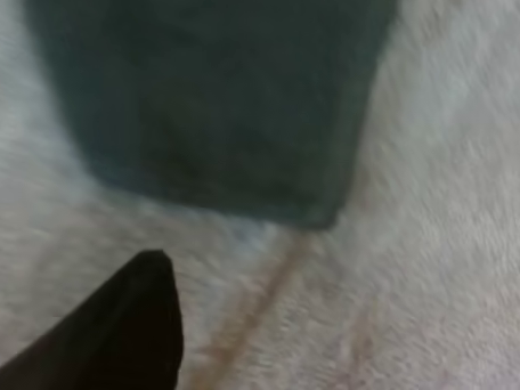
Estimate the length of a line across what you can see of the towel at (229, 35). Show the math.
True size ≈ 12.6 cm
Endpoints: (33, 35), (387, 35)
Apparent size = 387 − 33 = 354 px
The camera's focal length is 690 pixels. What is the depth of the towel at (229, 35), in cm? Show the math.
Distance = focal length × true size / apparent size = 690 × 12.6 / 354 = 24.6 cm
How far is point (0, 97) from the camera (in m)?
0.241
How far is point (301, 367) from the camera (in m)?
0.232
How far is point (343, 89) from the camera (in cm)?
25.2
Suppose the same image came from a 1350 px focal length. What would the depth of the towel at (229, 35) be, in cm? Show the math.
Distance = focal length × true size / apparent size = 1350 × 12.6 / 354 = 48.1 cm
